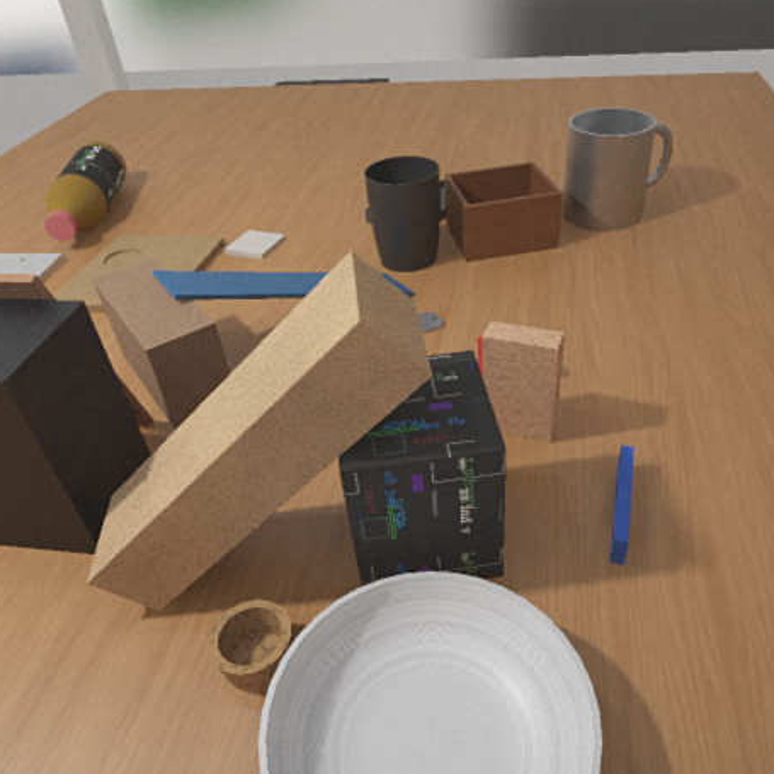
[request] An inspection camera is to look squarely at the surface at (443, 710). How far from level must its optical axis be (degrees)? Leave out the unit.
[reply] 90
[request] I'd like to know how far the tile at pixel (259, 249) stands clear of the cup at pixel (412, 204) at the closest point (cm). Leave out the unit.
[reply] 12
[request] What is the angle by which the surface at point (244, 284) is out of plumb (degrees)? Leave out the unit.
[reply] 69
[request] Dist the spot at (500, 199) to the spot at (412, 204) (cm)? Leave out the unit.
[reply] 15
